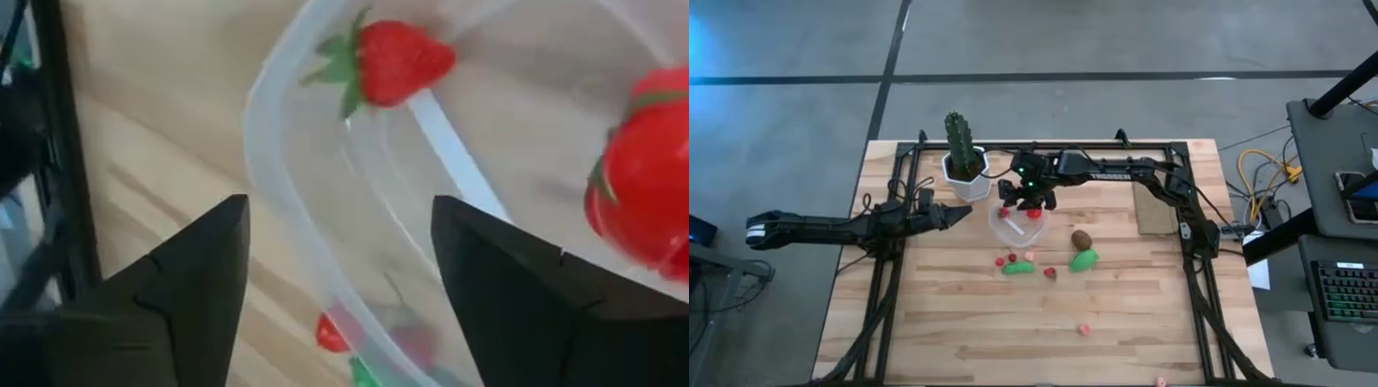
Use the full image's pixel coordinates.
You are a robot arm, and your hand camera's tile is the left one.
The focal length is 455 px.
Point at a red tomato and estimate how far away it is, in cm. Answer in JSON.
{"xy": [684, 189], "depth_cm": 9.7}
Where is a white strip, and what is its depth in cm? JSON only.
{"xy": [452, 159], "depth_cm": 18.5}
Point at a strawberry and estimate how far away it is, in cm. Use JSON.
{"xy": [389, 63], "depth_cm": 16.1}
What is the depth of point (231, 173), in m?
0.284
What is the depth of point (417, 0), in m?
0.174
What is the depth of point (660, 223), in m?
0.101
